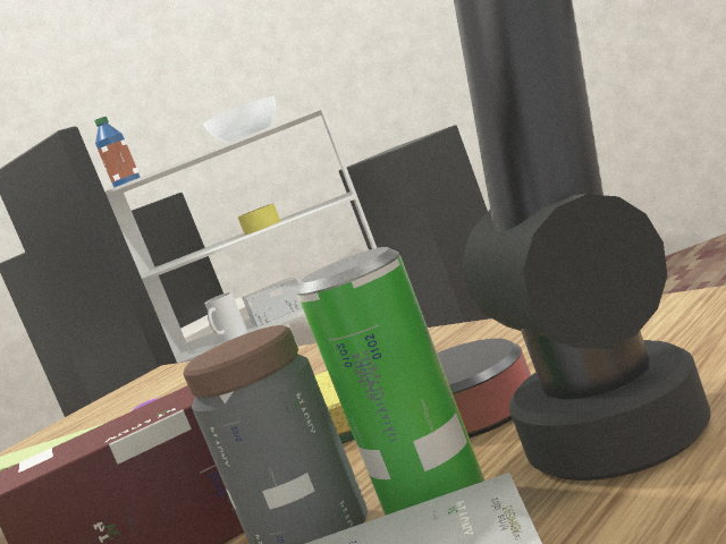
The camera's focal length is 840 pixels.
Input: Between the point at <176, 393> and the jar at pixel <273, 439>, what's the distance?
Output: around 13.9 cm
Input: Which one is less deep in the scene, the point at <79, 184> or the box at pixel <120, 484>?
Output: the box at pixel <120, 484>
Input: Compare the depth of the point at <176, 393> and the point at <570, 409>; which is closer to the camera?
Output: the point at <570, 409>
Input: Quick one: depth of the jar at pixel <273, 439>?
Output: around 40.1 cm
